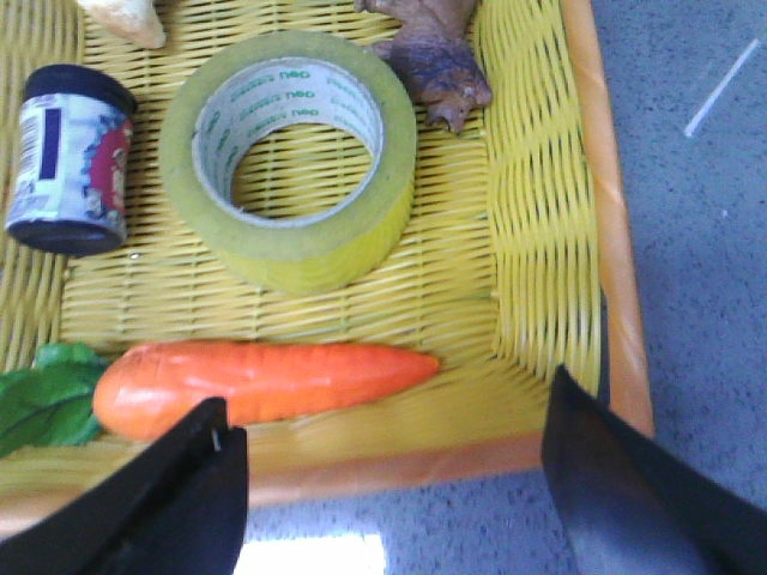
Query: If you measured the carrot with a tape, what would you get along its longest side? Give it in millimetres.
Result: 128
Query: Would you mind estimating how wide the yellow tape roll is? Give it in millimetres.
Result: 107
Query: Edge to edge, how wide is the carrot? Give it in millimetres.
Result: 33
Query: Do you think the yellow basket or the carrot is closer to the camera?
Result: carrot
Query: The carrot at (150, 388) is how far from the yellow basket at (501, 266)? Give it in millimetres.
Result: 162
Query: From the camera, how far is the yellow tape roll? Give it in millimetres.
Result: 274
